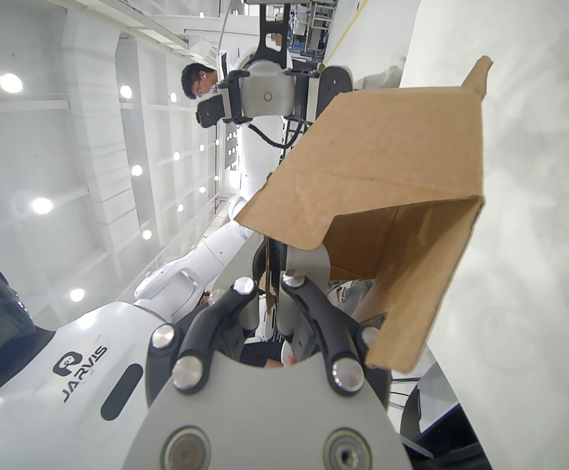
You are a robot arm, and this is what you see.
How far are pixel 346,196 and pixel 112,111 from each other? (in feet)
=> 16.1
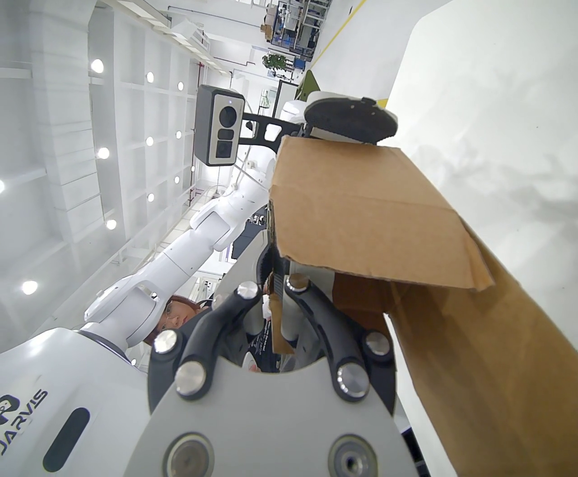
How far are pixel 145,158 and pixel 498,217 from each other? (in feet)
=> 18.7
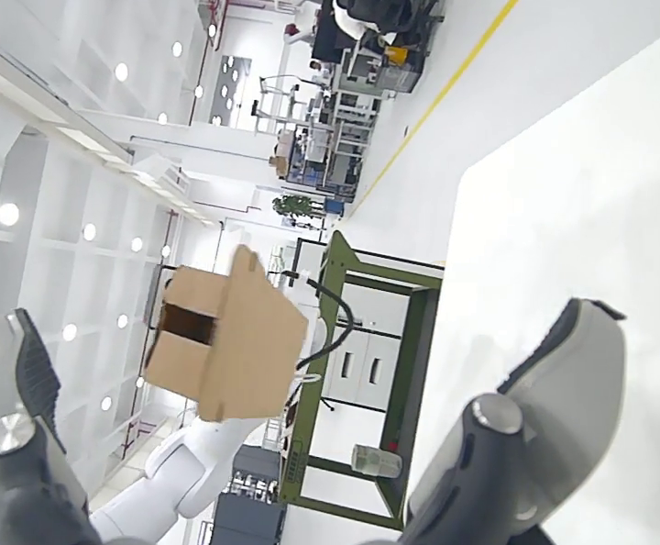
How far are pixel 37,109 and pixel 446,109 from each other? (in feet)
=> 12.0
